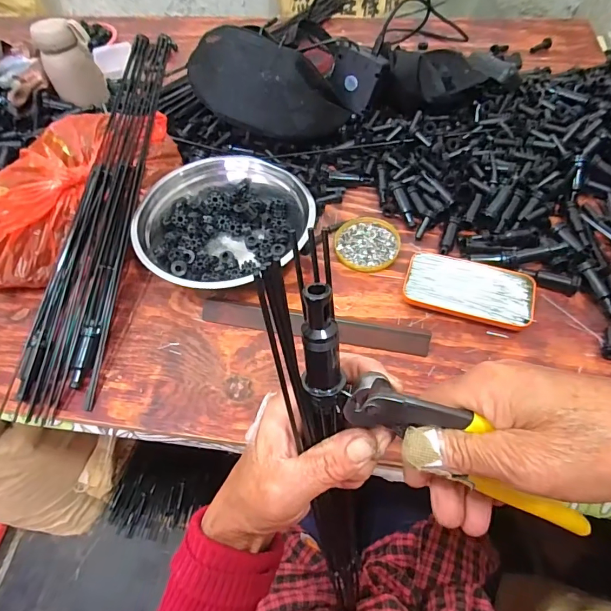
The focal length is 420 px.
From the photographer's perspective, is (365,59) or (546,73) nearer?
(365,59)

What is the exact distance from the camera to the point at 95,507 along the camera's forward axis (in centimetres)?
108.5

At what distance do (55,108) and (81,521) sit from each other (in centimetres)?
96.3

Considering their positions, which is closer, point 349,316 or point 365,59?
point 349,316

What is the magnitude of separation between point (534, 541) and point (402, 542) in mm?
678

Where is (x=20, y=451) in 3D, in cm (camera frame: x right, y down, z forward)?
(-57.4, 29.5, 85.1)

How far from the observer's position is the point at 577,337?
1.561 feet

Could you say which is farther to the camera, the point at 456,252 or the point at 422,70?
the point at 422,70

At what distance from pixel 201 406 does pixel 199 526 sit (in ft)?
0.64

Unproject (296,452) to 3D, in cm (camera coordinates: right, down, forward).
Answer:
(-0.5, 8.6, 24.7)

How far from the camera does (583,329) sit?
48.1 centimetres

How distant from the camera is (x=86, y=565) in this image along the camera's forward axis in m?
1.05

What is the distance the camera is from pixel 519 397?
198 mm

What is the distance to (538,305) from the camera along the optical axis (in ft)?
1.66

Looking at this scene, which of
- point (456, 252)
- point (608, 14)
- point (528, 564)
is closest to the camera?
point (456, 252)

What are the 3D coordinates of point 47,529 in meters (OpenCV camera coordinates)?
(-0.641, 0.556, 1.048)

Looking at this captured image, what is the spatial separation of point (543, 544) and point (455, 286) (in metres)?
0.84

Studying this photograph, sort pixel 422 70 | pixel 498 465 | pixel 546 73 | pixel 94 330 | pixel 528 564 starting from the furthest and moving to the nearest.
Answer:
1. pixel 528 564
2. pixel 546 73
3. pixel 422 70
4. pixel 94 330
5. pixel 498 465

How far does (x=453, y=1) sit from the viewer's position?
139.6 cm

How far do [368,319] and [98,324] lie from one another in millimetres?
318

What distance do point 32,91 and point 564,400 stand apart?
885 millimetres

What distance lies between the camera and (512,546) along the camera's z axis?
40.25 inches

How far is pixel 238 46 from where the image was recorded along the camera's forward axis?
58.8 centimetres
